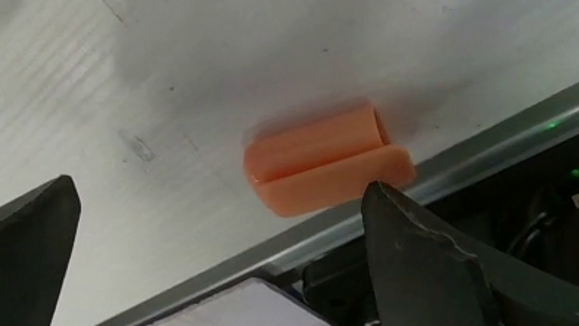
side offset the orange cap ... 1.1 inches right.
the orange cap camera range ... 6.0 inches.
